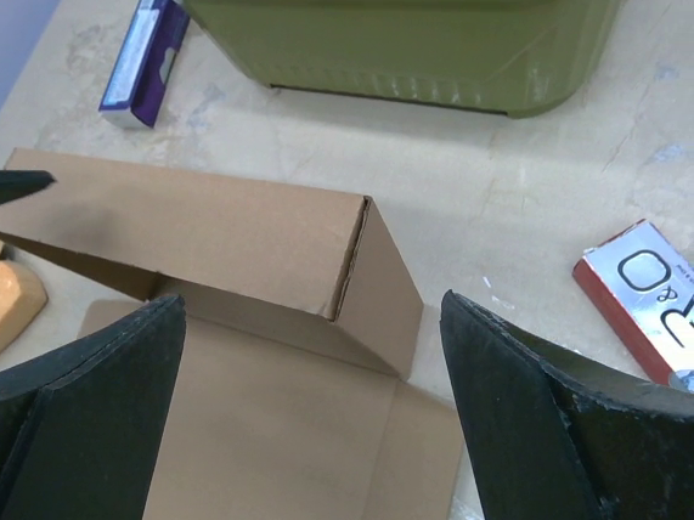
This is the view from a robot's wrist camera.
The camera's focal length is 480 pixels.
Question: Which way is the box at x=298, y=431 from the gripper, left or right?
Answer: left

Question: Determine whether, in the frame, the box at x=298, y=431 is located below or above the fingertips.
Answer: below

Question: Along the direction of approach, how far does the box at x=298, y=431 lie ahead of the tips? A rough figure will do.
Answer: 5 cm

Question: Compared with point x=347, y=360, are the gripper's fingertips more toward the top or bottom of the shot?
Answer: top

